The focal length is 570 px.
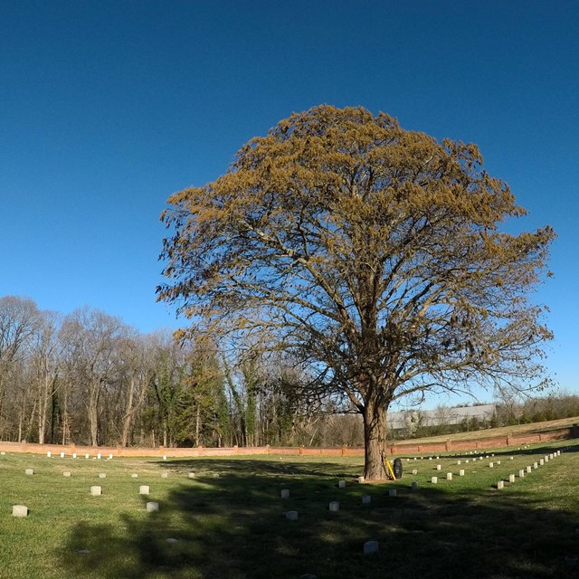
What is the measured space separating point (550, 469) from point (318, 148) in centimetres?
1208

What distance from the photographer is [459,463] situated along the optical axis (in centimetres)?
2606

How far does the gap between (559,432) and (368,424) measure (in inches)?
1431

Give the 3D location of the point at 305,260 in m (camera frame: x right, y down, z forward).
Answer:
(0.49, -0.92, 17.73)

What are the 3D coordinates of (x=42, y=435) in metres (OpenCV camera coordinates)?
(-24.40, 14.46, 56.25)

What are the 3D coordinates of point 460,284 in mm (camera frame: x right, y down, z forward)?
(5090, -148, 16875)

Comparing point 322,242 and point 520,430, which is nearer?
point 322,242

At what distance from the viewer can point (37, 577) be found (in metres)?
6.30

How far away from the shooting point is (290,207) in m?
17.1

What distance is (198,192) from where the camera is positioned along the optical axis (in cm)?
1788

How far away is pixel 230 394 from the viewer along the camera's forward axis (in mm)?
63688

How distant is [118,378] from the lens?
67.8m

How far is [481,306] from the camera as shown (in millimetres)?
17875

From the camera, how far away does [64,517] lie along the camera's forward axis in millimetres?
9336

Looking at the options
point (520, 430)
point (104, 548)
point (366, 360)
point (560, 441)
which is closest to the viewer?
point (104, 548)

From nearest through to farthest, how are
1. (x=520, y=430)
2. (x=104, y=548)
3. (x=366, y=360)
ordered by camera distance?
(x=104, y=548)
(x=366, y=360)
(x=520, y=430)

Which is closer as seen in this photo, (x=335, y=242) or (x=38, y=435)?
(x=335, y=242)

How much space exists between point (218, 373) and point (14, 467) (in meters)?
8.08

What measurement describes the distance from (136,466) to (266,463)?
9458 millimetres

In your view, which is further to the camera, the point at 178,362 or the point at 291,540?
the point at 178,362

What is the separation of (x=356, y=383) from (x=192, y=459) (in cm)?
2837

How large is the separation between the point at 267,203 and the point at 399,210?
3.90m

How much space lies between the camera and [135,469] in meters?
24.0
